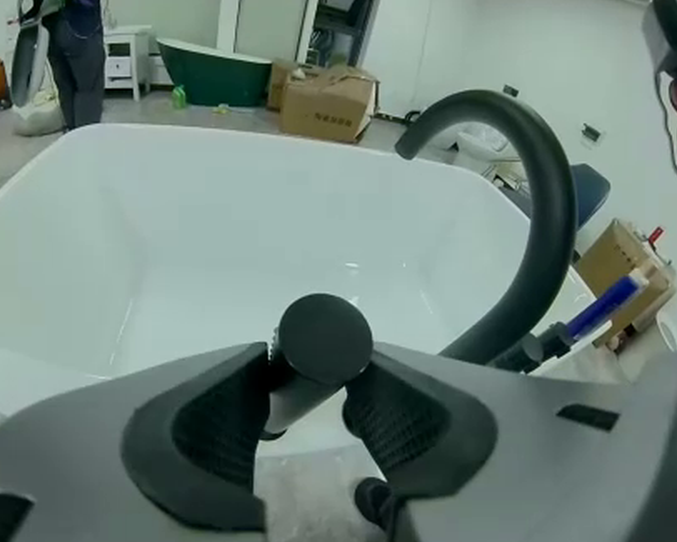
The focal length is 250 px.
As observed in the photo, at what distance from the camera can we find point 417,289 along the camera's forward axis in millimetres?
1117

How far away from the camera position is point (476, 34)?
244.1 centimetres

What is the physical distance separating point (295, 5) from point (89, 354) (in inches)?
147.09

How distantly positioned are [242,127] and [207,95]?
0.68 meters

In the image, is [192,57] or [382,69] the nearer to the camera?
[192,57]

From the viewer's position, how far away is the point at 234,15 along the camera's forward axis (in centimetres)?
179.8

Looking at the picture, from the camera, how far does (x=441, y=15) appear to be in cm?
223.3

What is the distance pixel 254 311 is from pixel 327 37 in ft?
11.65

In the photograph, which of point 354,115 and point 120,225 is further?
point 354,115

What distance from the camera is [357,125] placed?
2079mm

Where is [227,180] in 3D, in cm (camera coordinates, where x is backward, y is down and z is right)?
(-68.3, -27.0, -33.9)

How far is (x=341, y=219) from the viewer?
891mm

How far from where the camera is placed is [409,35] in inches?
95.19

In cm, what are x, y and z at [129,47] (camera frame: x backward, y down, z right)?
(-138.8, -223.3, -214.1)

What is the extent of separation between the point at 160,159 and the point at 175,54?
2.21 m

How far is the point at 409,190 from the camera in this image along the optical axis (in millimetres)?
904
